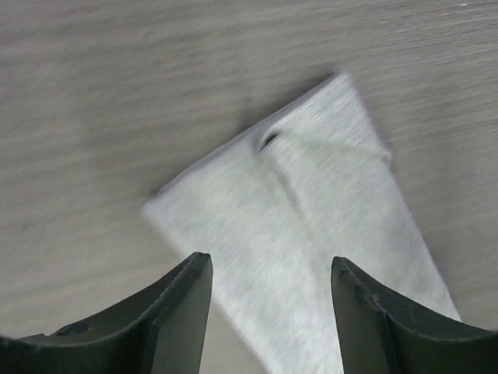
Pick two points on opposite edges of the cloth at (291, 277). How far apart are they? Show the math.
Actual size ≈ 16.8 cm
Edge pixels: (232, 323), (400, 194)
Size in pixels = √((400 - 232)² + (323 - 194)²) = 212 px
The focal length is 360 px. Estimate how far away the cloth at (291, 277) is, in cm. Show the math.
Depth = focal length × actual size / size in pixels = 360 × 16.8 / 212 = 28.5 cm
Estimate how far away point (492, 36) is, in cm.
26.7
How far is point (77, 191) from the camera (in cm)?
23.4
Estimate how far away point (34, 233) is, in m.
0.235
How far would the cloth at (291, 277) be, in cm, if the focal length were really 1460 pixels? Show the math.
Depth = focal length × actual size / size in pixels = 1460 × 16.8 / 212 = 115.7 cm
